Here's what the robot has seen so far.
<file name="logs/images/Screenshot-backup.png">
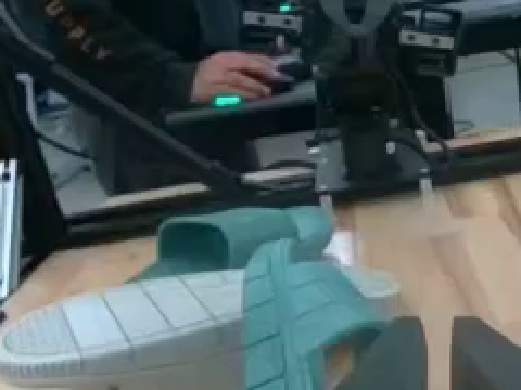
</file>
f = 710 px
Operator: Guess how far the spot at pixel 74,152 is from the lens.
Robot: 0.864 m
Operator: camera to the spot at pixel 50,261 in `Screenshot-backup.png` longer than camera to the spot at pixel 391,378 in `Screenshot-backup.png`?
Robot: Yep
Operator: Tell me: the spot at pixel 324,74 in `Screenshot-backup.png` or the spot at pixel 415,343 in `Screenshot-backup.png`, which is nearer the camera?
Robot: The spot at pixel 415,343 in `Screenshot-backup.png`
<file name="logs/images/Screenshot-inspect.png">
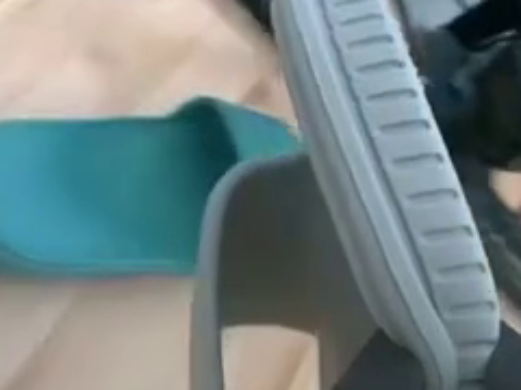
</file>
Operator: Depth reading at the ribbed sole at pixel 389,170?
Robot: 0.091 m
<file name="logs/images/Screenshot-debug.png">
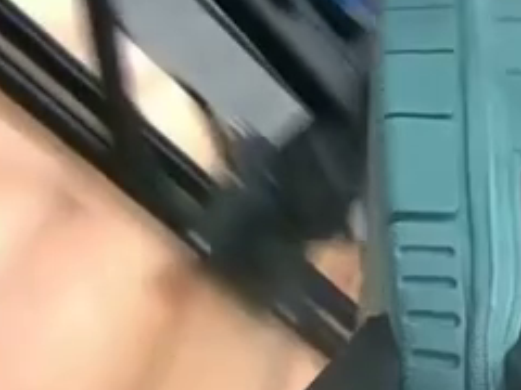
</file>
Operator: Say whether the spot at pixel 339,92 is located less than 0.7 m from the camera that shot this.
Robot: Nope
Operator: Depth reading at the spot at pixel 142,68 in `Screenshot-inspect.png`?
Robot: 0.471 m
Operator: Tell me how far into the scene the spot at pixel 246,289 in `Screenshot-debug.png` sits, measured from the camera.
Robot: 0.652 m
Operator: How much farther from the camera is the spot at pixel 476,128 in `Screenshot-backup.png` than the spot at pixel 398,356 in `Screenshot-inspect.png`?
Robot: 0.801 m
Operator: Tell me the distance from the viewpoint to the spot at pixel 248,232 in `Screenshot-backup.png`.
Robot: 0.571 m
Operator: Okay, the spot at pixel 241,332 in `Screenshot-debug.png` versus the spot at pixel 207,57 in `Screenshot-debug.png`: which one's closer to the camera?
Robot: The spot at pixel 241,332 in `Screenshot-debug.png`
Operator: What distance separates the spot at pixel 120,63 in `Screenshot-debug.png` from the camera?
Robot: 0.579 m
